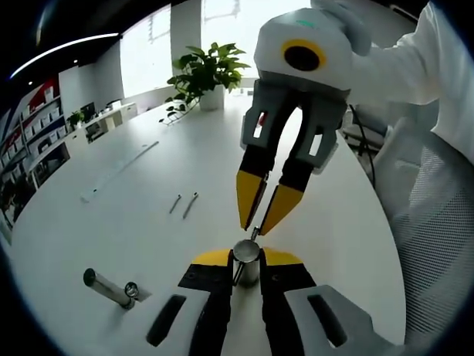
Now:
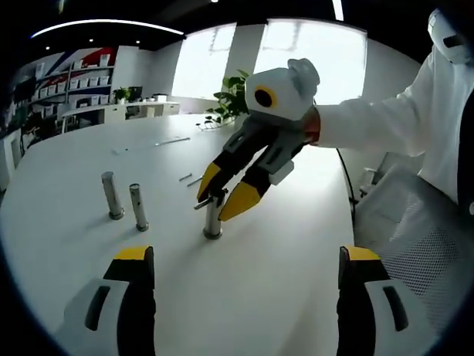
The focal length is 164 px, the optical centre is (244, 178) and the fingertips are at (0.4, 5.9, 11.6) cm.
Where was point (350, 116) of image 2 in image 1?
[374, 70]
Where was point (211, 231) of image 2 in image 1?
[248, 279]
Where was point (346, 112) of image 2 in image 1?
[372, 65]
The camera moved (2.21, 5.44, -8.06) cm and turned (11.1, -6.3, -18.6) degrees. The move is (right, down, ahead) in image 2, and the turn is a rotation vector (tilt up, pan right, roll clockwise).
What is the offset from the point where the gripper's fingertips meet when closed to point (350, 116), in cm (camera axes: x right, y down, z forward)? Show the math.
Match in image 1: (374, 70)
Lens distortion: too large to triangulate
Estimated depth: about 18.8 cm
Right of the camera: about 15.2 cm
Down from the camera: about -8.8 cm
Offset = (right, down, depth) - fingertips = (15.2, -8.8, 18.8) - (0.4, 5.9, 11.6) = (14.8, -14.7, 7.2) cm
Between the fingers? no
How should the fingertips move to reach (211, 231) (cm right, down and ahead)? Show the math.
Match in image 1: (248, 279)
Lens distortion: too large to triangulate
Estimated depth: about 19.4 cm
Right of the camera: about -4.0 cm
Down from the camera: about 6.6 cm
Offset = (right, down, depth) - fingertips = (-4.0, 6.6, 19.4) - (0.4, 5.9, 11.6) = (-4.4, 0.7, 7.8) cm
Between the fingers? no
